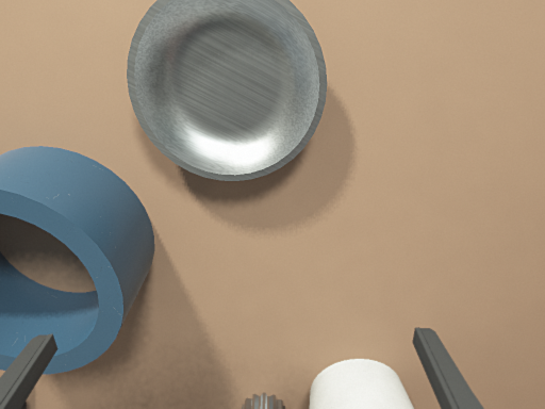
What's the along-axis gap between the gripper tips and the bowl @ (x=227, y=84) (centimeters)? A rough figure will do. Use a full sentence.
Depth-wise, along the approach, the bowl @ (x=227, y=84) lies in front of the fingers by 10 cm.
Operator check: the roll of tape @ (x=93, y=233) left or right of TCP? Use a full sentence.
Measured against the claw, the roll of tape @ (x=93, y=233) lies left.
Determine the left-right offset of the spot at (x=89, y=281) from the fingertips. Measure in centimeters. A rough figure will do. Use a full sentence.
The lateral offset of the spot at (x=89, y=281) from the gripper fingertips is 9 cm to the left.
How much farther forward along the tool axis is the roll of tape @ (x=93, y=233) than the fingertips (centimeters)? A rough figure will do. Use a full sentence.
Along where the gripper points, the separation between its tips and the roll of tape @ (x=93, y=233) is 6 cm.
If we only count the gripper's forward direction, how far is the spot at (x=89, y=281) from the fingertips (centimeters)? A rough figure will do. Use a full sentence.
Looking down the gripper's axis, the fingertips are behind the spot at (x=89, y=281) by 11 cm.
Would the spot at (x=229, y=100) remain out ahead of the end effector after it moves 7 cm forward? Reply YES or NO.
YES.
